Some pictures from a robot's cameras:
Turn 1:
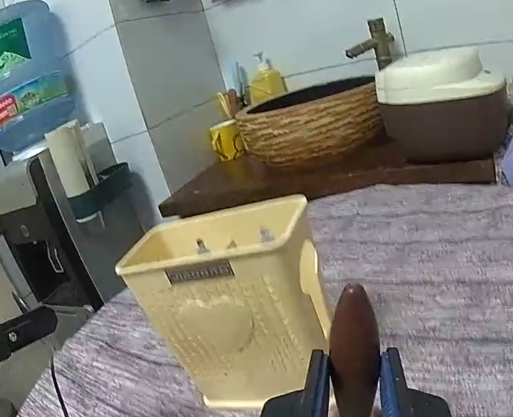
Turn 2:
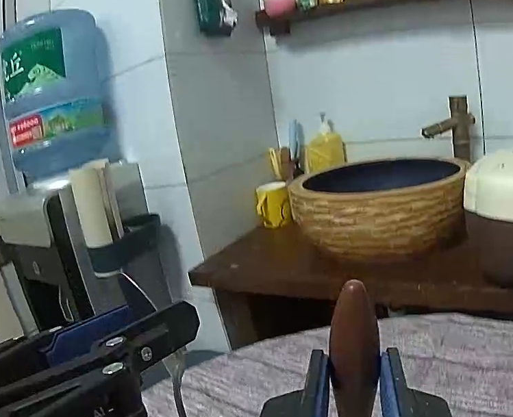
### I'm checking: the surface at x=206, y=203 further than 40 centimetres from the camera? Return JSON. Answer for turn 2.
{"value": true}

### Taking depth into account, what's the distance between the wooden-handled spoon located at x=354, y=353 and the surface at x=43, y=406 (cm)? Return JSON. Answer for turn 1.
{"value_cm": 48.2}

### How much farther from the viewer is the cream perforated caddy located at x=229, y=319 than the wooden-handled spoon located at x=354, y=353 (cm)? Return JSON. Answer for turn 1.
{"value_cm": 17.1}

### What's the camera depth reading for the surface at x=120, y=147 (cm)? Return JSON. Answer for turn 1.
{"value_cm": 113.2}

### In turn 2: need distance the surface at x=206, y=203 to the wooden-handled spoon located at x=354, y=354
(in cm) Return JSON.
{"value_cm": 90.7}

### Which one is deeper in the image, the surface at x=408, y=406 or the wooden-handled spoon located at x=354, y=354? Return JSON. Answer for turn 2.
{"value": "wooden-handled spoon located at x=354, y=354"}

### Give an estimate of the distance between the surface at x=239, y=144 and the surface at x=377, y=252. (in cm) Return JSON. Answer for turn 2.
{"value_cm": 52.2}

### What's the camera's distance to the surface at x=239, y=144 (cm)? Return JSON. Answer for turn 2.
{"value_cm": 110.2}

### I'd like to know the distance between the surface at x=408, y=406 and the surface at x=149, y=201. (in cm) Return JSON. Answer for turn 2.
{"value_cm": 100.9}

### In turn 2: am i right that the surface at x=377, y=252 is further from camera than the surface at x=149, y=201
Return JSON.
{"value": false}

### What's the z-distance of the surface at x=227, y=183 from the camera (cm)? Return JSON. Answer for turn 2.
{"value_cm": 106.5}

